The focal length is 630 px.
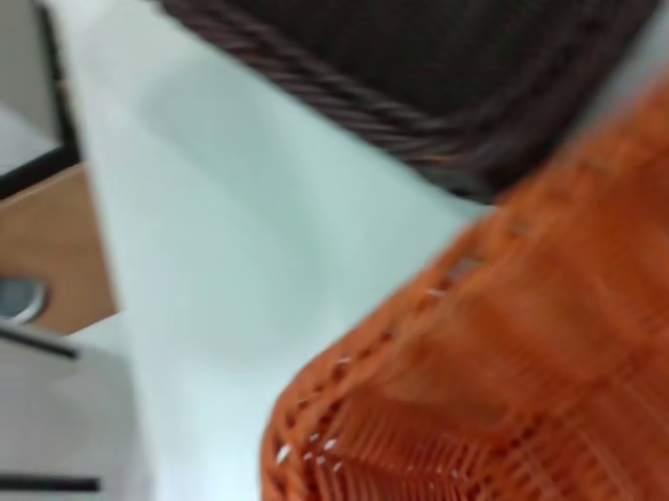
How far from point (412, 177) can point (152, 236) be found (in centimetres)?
13.5

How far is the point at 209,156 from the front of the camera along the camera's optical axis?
327 mm

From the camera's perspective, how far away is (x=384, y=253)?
0.921 feet

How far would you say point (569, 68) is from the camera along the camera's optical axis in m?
0.192

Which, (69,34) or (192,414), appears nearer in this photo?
(192,414)

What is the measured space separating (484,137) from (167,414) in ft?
0.616

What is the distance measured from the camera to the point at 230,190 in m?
0.316

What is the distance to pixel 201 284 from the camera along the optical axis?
0.996 feet

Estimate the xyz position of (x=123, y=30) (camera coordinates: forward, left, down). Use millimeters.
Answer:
(376, 128, -130)

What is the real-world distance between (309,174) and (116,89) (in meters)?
0.137

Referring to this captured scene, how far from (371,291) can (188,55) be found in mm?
178

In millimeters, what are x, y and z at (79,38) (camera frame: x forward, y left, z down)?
(385, 158, -129)

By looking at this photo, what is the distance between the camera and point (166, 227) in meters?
0.320

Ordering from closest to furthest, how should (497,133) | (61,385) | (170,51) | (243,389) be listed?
(497,133) < (243,389) < (170,51) < (61,385)

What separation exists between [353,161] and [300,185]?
2.8 cm

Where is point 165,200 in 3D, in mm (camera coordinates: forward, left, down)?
(326, 90, -26)

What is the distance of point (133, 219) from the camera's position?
1.077 feet

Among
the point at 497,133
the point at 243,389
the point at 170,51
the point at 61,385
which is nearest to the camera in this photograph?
the point at 497,133

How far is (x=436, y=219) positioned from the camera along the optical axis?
278 mm

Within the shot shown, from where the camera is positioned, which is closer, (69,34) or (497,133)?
(497,133)

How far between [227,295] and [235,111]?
0.100 m

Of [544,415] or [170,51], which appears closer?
[544,415]

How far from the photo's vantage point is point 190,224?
31.6cm
